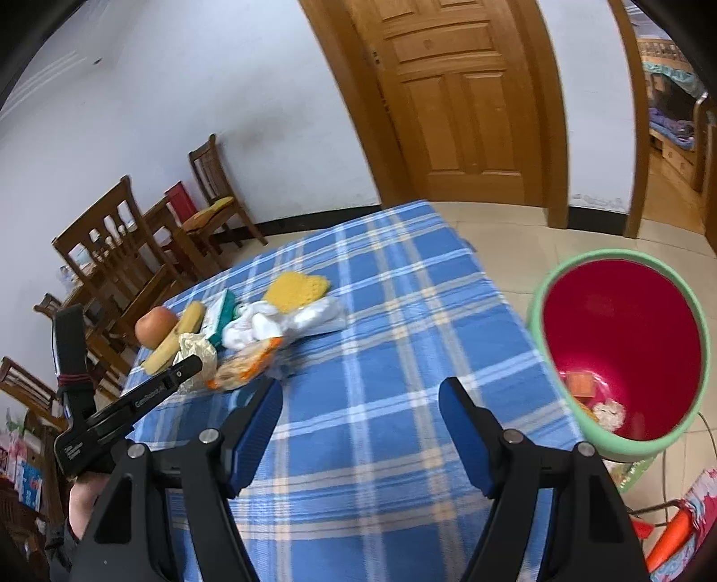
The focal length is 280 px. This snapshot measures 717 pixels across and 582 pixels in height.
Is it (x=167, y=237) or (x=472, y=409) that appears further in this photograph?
(x=167, y=237)

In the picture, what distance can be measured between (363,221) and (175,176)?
2.380 meters

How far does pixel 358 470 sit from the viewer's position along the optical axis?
16.6cm

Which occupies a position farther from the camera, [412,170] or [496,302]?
[412,170]

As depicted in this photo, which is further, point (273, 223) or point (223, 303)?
point (273, 223)

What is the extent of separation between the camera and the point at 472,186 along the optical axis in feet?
4.339

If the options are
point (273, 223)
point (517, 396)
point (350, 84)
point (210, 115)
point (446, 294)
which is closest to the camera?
point (517, 396)

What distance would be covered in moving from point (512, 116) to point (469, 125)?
0.238 m

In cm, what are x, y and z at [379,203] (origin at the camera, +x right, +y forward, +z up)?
(11.1, 144.4, 59.5)

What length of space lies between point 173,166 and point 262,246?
1181 mm

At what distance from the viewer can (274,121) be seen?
122.8 centimetres

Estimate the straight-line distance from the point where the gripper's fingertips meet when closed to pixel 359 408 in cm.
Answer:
8.2

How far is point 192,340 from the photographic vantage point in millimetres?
260

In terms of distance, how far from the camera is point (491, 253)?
108.0cm

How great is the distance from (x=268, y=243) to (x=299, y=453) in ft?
6.339

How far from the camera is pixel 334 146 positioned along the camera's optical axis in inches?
49.29

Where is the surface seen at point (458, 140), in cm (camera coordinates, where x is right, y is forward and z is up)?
(51.8, 116.7, 89.2)

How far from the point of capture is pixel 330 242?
39.8 centimetres

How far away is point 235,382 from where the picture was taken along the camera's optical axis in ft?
0.691

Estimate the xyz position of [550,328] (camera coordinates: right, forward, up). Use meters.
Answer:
(0.245, 0.292, -0.022)

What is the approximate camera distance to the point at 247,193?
5.692 feet

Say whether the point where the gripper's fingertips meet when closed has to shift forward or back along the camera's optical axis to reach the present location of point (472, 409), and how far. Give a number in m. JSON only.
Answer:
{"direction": "back", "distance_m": 0.043}

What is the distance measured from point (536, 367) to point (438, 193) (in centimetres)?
151.7

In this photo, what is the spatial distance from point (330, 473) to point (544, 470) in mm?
151

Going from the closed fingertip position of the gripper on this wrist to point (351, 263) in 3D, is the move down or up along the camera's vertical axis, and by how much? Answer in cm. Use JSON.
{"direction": "up", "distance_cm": 9.7}

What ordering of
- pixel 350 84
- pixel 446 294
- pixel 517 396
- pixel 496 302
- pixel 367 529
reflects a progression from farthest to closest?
pixel 350 84
pixel 446 294
pixel 496 302
pixel 517 396
pixel 367 529

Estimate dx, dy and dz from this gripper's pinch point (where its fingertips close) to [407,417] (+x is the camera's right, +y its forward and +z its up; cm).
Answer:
(3.3, 5.5, -3.9)
